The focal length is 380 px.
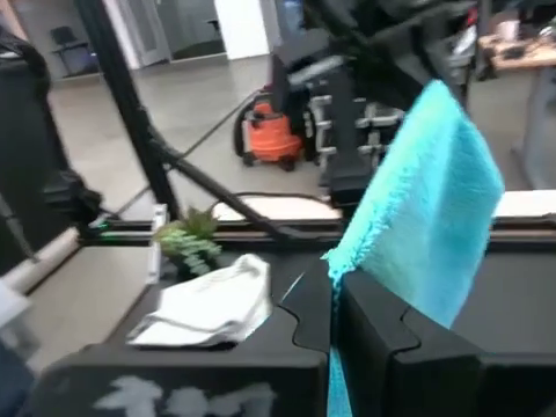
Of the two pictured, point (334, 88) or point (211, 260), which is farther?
point (211, 260)

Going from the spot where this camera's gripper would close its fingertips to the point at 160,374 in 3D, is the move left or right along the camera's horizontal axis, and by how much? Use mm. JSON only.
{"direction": "left", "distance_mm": 26}

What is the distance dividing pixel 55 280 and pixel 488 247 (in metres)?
2.545

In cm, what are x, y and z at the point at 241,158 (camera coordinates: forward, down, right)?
(328.4, -43.8, -31.3)

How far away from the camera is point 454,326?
19.52 inches

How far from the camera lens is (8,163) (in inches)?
94.16

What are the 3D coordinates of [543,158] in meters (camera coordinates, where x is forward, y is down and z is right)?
(2.401, -0.336, 1.772)

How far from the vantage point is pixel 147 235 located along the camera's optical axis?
853 millimetres

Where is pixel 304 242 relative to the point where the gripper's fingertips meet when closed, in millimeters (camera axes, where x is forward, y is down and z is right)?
(596, 45, 35)

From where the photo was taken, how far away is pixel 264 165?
311.5 cm

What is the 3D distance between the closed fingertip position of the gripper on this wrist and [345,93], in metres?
0.505

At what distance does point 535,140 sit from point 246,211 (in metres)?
2.309

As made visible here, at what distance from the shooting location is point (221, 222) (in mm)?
811

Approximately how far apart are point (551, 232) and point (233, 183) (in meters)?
2.493

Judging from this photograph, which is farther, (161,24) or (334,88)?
(161,24)

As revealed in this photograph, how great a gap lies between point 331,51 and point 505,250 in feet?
1.662

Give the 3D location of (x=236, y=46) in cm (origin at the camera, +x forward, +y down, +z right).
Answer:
(535.9, -230.1, -58.0)

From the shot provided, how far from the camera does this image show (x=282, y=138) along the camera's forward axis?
298.0 cm

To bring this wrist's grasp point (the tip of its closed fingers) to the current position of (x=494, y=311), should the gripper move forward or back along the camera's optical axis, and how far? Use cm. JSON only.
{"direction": "forward", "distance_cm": 39.3}

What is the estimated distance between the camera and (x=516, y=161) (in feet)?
7.851

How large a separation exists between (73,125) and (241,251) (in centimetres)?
545.2

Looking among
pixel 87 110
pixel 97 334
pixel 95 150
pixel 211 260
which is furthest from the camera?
pixel 87 110

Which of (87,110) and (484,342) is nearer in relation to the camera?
(484,342)

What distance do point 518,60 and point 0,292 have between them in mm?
2288

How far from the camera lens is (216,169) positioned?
3.244 metres

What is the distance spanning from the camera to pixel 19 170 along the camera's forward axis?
2455mm

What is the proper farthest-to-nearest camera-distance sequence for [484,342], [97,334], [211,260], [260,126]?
1. [260,126]
2. [97,334]
3. [211,260]
4. [484,342]
